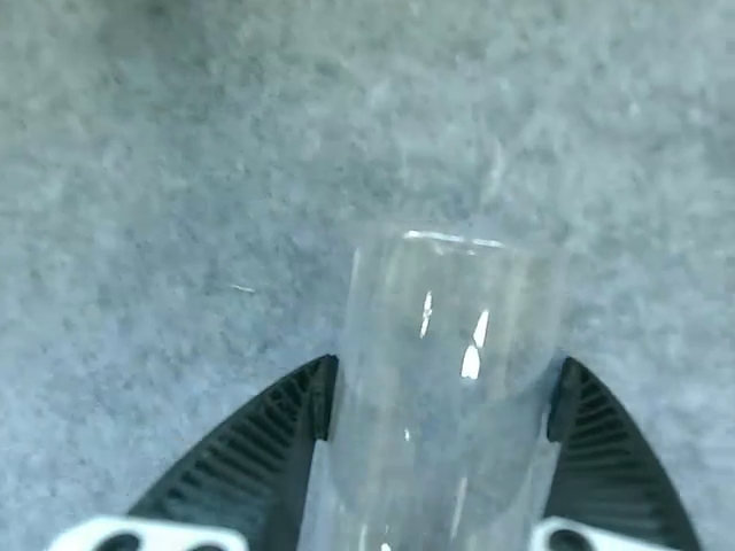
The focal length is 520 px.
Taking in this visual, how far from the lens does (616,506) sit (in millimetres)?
94

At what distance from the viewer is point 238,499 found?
0.310 ft

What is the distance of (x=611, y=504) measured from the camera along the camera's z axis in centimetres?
9.4

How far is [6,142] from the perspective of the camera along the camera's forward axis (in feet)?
0.53
